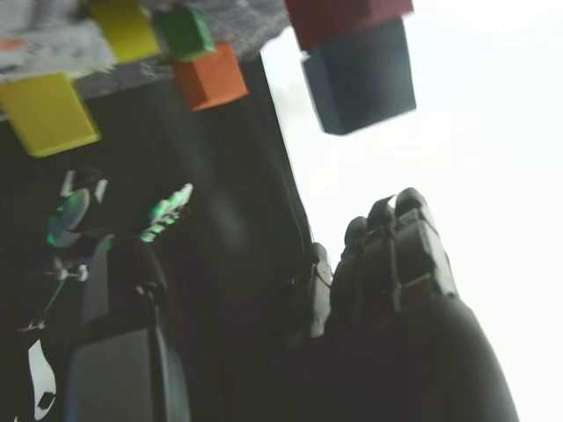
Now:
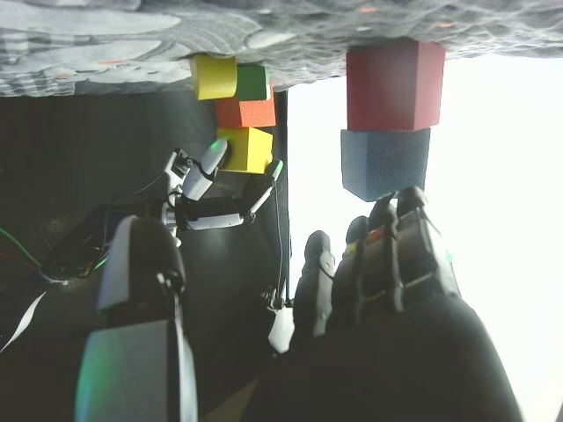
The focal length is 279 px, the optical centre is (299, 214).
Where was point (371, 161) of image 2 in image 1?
[335, 80]
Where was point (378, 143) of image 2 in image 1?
[338, 55]
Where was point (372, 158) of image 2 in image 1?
[335, 77]
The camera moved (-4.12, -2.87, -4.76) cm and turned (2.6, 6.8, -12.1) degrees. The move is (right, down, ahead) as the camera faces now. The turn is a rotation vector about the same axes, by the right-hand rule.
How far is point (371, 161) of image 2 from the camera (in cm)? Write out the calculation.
In image 1: (335, 80)
Lens distortion: small
Without the rotation = (335, 80) rotated by (-2.6, -6.8, 12.1) degrees = (327, 104)
Disparity in y = 104 - 161 = -57 px
Pixels from centre = 104 - 214 = -110 px
Depth = (focal length * move down - pixels from centre * move ahead) / disparity = (279 * (-2.87) - (-110) * (-4.76)) / (-57) = (-800.73 - 523.6) / (-57) = -1324.33 / (-57) = 23.2 cm
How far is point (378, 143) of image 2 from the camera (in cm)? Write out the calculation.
In image 1: (338, 55)
Lens distortion: small
Without the rotation = (338, 55) rotated by (-2.6, -6.8, 12.1) degrees = (334, 81)
Disparity in y = 81 - 143 = -62 px
Pixels from centre = 81 - 214 = -133 px
Depth = (focal length * move down - pixels from centre * move ahead) / disparity = (279 * (-2.87) - (-133) * (-4.76)) / (-62) = (-800.73 - 633.08) / (-62) = -1433.81 / (-62) = 23.1 cm
